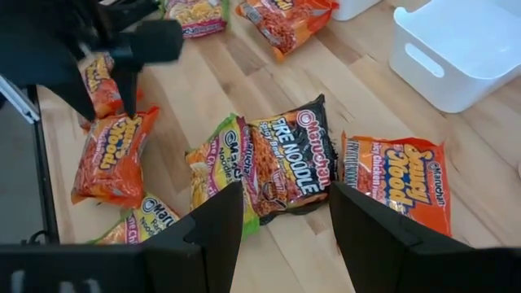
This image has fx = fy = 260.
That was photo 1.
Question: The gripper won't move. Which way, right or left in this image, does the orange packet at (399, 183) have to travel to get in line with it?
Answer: left

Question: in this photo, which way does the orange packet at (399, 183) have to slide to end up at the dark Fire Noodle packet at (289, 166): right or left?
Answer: left

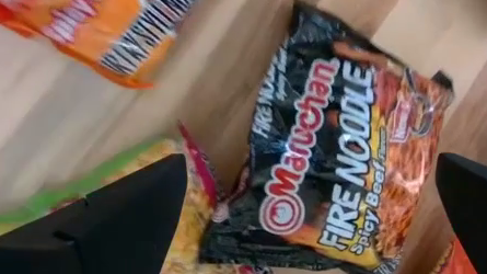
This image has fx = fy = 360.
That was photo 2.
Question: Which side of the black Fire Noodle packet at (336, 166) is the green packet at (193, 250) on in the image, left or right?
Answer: left

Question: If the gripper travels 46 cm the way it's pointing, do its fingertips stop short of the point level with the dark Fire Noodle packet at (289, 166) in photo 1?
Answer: Nope

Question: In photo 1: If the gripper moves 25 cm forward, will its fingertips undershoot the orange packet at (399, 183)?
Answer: Nope

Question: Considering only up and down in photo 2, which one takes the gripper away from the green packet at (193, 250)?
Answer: up

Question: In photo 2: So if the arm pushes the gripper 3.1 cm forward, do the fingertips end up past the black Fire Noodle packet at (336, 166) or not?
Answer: Nope

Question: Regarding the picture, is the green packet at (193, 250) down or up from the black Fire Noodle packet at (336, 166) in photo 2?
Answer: down

